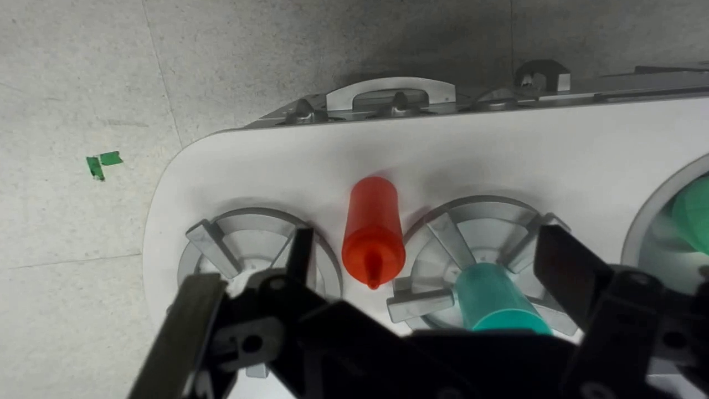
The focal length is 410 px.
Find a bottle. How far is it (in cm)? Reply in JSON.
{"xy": [373, 245], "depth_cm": 20.7}
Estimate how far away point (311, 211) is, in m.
0.30
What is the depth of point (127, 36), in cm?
72.3
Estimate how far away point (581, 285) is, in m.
0.13
